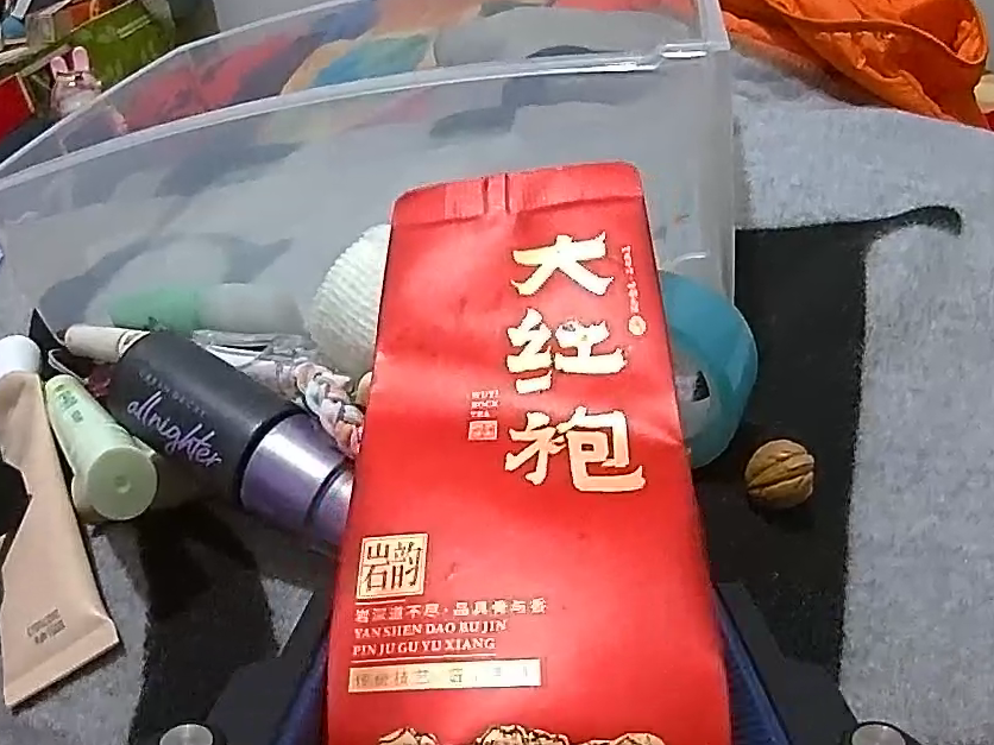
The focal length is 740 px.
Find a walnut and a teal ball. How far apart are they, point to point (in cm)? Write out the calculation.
Walnut: pixel (780, 472), depth ≈ 13.3 cm
Teal ball: pixel (712, 357), depth ≈ 13.7 cm
Offset across the image ≈ 2.5 cm
Depth offset = 13.7 − 13.3 = 0.4 cm
Total distance = √(offset across the image² + depth offset²) = √(2.5² + 0.4²) = 2.5 cm
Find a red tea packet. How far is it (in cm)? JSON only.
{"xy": [540, 463], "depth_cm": 11.4}
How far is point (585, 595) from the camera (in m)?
0.10
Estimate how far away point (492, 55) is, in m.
0.29
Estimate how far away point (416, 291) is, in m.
0.14
